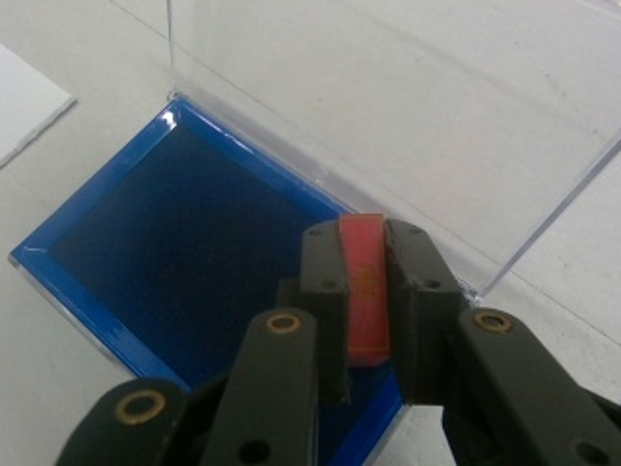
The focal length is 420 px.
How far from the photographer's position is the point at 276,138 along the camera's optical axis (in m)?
0.175

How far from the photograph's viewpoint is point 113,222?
14.7 centimetres

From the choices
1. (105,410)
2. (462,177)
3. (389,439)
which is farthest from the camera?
(462,177)

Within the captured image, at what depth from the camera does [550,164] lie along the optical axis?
16.3cm

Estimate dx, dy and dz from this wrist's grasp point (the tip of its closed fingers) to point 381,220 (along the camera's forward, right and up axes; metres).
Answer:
(0.000, 0.007, 0.012)

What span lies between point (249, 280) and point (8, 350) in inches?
3.57

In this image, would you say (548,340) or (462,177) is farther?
(462,177)

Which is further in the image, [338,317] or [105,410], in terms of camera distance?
[338,317]

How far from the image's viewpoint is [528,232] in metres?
0.153

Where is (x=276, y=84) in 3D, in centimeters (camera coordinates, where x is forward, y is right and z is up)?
(18.6, -1.5, 6.5)

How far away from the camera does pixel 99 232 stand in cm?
14.6

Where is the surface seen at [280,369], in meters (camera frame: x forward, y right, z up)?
(0.061, -0.004, -0.020)

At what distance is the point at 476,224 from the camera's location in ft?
0.510

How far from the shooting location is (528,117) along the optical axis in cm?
17.1

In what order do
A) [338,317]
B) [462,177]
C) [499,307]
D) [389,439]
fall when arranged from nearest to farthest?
[338,317] < [389,439] < [499,307] < [462,177]

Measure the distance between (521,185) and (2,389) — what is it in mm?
200

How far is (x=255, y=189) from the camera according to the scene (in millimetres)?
150

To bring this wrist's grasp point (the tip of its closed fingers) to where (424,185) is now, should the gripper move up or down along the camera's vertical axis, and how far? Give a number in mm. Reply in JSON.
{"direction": "up", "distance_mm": 27}

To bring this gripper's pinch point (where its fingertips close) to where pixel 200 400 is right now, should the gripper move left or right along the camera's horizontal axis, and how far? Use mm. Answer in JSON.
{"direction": "left", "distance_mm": 29}

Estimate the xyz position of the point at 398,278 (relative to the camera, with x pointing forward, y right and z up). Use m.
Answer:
(0.086, 0.018, -0.009)

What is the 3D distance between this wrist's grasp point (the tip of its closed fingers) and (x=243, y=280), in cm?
4.3

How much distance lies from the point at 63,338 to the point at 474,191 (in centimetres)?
16.0

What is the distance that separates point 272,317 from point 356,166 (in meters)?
0.105

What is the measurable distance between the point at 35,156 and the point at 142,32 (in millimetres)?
77

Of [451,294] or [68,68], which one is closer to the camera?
[451,294]

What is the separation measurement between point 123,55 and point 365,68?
0.372ft

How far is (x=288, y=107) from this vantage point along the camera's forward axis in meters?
0.180
